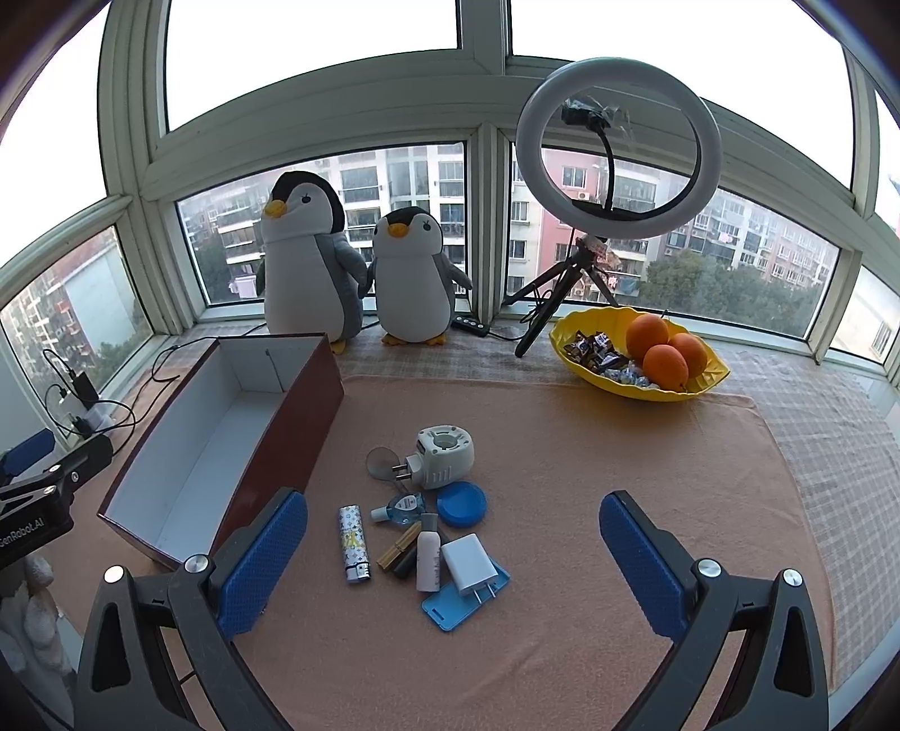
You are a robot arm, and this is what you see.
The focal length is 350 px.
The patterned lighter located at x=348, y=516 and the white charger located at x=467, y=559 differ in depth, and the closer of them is the white charger.
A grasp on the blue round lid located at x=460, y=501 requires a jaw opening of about 0.049 m.
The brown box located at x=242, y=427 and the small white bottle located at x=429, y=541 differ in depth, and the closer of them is the small white bottle.
